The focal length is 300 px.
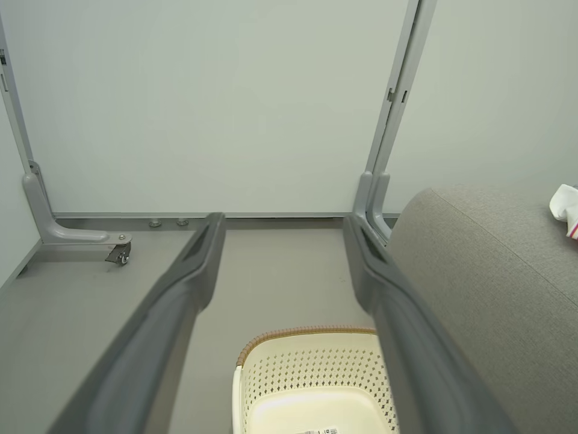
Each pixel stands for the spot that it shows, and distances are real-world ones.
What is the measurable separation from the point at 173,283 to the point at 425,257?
0.64 meters

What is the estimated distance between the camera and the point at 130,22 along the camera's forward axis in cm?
62.3

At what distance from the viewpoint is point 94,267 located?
0.76m

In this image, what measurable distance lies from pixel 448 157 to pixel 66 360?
1.19 m

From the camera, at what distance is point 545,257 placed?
45.9cm

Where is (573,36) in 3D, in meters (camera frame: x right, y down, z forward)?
(0.885, -0.559, 0.885)

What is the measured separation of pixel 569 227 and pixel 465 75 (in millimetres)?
607

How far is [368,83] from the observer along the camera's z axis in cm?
83.1

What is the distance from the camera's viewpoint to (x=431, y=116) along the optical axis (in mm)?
926

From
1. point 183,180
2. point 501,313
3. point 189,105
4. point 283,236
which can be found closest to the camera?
point 501,313

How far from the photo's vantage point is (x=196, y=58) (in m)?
0.70

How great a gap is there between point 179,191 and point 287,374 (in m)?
0.58

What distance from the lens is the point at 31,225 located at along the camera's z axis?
0.66m

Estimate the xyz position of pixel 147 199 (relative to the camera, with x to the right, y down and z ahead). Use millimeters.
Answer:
(-413, -52, 850)

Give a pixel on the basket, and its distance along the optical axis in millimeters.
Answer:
(305, 374), 551 millimeters

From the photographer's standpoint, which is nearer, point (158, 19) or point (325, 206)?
point (158, 19)

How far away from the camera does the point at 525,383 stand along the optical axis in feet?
1.37

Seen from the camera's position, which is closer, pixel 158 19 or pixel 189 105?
pixel 158 19
